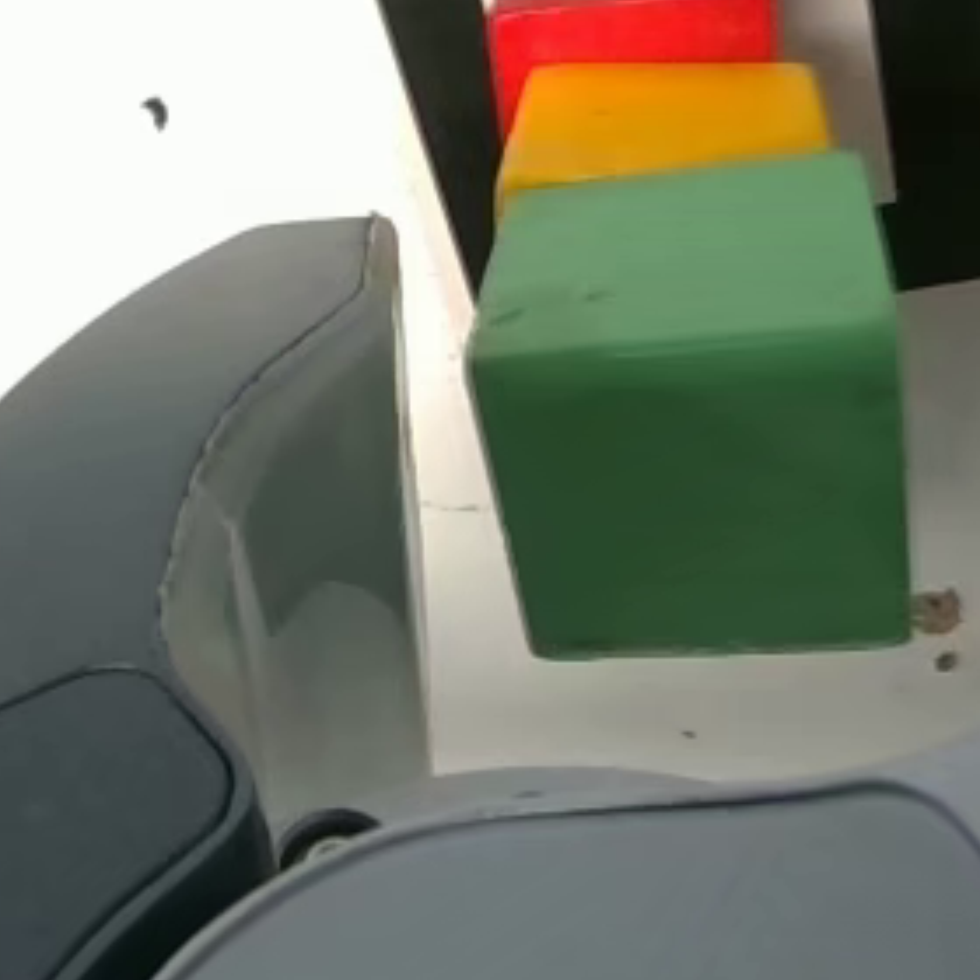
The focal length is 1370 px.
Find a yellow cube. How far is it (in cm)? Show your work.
Pixel: (589, 120)
Edges: (510, 141), (816, 84)
Span in the image = √((816 - 510)² + (141 - 84)²) = 311 px
Actual span ≈ 4.0 cm
Distance = focal length × actual span / span in the image = 1370 × 4.0 / 311 = 17.6 cm
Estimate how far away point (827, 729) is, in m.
0.307
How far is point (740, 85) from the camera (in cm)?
18.2
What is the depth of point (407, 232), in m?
0.262
